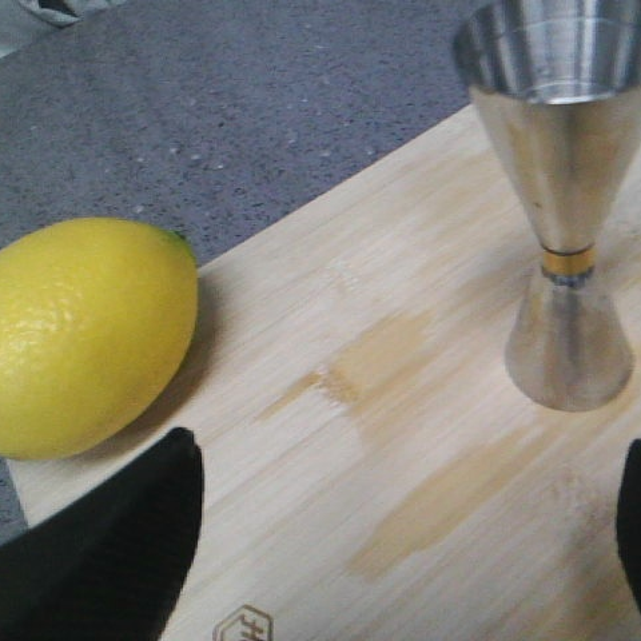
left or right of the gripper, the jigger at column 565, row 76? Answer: right
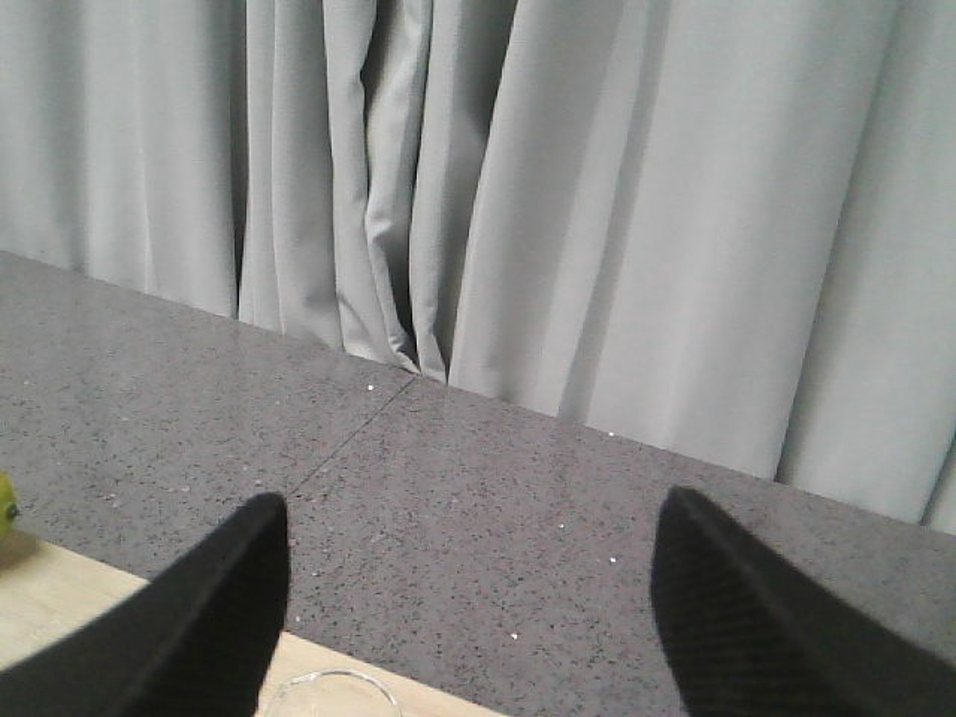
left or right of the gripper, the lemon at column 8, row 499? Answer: left
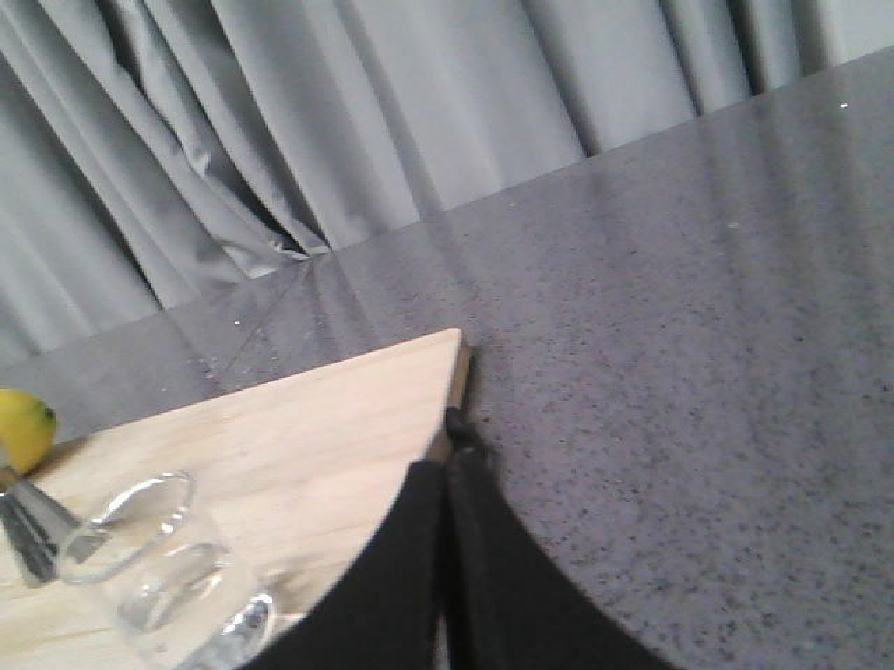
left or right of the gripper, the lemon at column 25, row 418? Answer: left
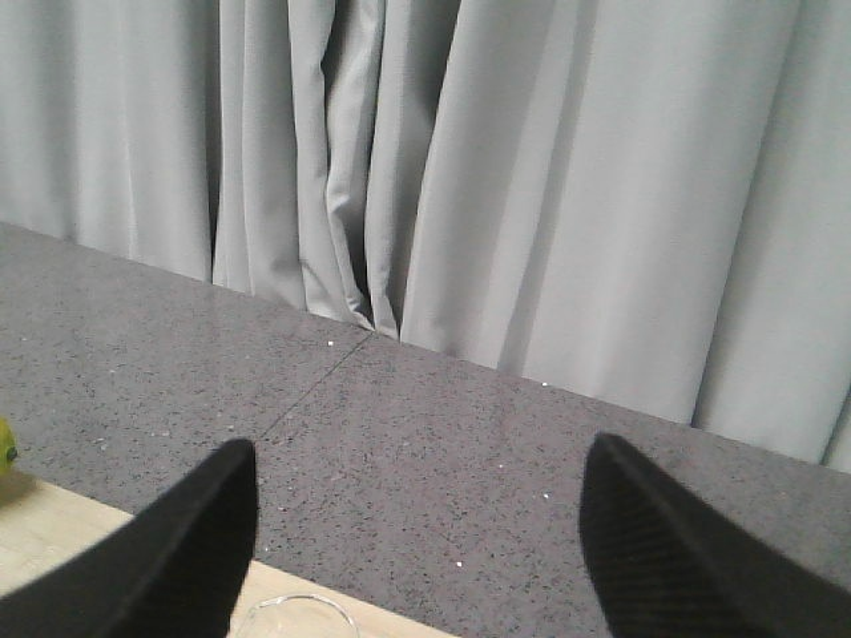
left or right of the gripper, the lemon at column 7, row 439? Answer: left
